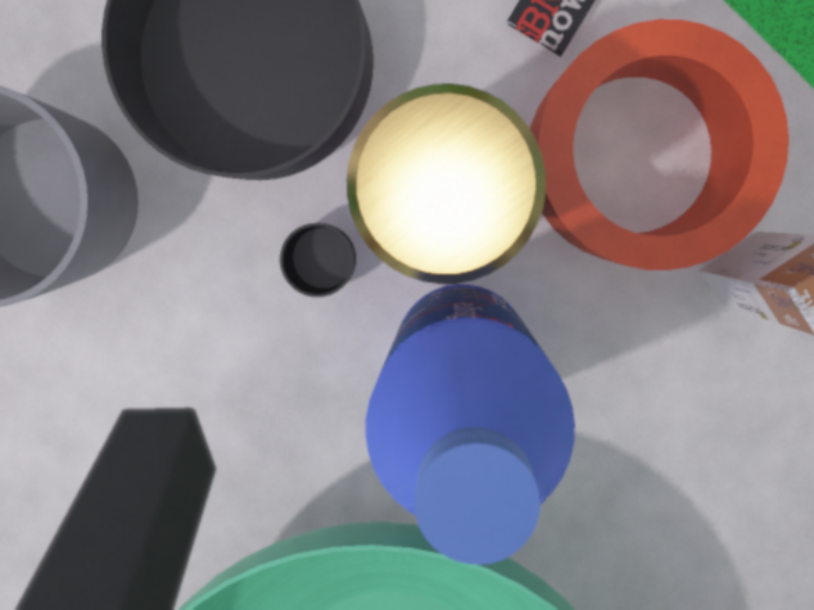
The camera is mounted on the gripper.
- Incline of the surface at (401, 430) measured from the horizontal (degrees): 61°
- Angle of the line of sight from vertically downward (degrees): 8°
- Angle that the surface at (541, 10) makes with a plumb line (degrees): 90°
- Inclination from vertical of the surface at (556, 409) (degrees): 29°
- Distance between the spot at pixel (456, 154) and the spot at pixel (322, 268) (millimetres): 142 millimetres
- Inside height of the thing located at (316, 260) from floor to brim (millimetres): 18 millimetres
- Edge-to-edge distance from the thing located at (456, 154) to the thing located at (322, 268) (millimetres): 18 millimetres
